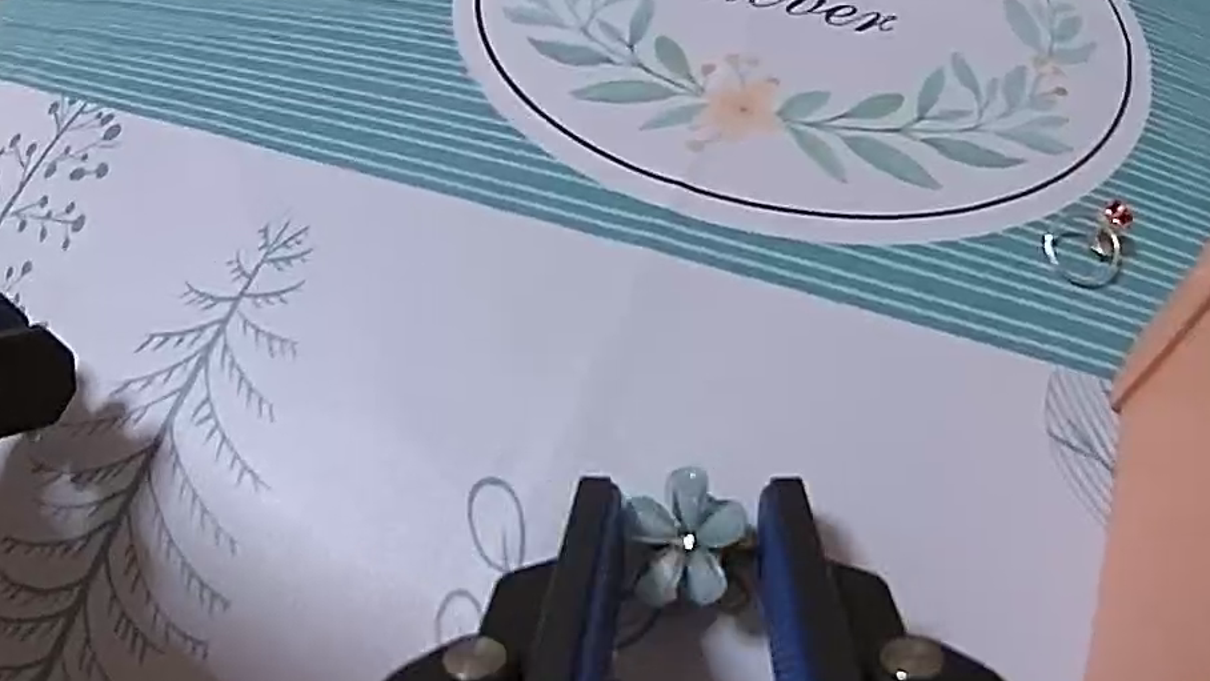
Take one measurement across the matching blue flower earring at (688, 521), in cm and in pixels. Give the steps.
Real size ≈ 2.1 cm
Opposite edges: (687, 466), (691, 602)
Size in pixels = √((691 − 687)² + (602 − 466)²) = 136 px
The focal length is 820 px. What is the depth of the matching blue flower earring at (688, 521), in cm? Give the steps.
Depth = focal length × real size / size in pixels = 820 × 2.1 / 136 = 12.7 cm
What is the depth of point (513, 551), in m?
0.127
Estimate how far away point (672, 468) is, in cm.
13.6
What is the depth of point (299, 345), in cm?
14.8
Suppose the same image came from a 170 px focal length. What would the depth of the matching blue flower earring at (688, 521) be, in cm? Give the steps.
Depth = focal length × real size / size in pixels = 170 × 2.1 / 136 = 2.6 cm
